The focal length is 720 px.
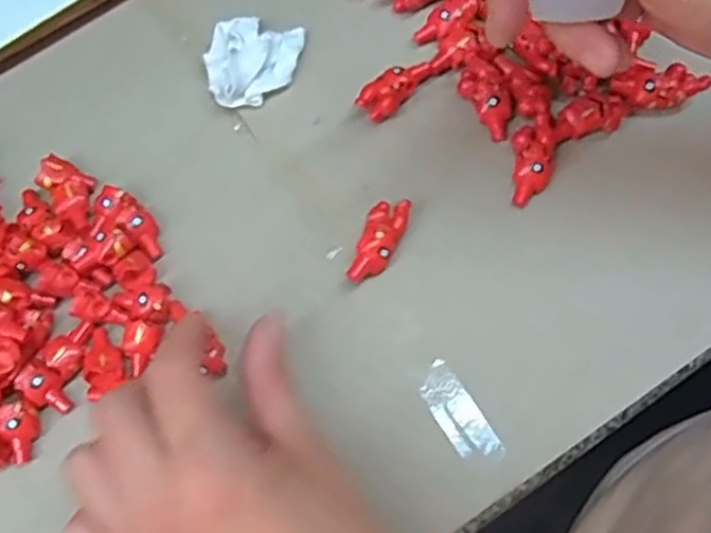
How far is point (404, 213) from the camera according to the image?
0.323m

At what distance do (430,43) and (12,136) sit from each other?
215 millimetres

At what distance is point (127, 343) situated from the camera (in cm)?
30.8

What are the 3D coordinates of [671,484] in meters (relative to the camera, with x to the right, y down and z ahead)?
(0.152, 0.105, 0.349)

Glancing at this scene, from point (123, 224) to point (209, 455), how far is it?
0.143m

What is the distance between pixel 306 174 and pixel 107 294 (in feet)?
0.355

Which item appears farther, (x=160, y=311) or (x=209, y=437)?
(x=160, y=311)

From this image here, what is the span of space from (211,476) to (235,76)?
7.87 inches

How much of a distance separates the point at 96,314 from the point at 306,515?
13.6 centimetres

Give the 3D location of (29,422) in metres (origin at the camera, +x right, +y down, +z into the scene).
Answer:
(-0.138, 0.066, 0.300)

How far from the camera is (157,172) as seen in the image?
348 mm

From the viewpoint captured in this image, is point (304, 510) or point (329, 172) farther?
point (329, 172)

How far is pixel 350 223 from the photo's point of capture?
33.7 centimetres

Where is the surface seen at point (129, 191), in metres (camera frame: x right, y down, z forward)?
(-0.109, -0.036, 0.345)

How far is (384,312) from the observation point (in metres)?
0.317

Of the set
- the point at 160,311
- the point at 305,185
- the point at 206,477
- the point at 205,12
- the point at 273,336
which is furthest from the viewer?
the point at 205,12

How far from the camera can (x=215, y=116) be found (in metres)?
0.357

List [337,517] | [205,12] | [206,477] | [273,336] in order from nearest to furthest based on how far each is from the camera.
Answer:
[206,477], [337,517], [273,336], [205,12]

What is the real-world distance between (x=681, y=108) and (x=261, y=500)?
27.0 cm

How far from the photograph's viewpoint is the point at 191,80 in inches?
14.34

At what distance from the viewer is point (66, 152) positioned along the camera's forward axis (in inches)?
13.91

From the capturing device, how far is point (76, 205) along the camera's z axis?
332 mm

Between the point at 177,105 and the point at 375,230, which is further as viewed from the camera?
the point at 177,105
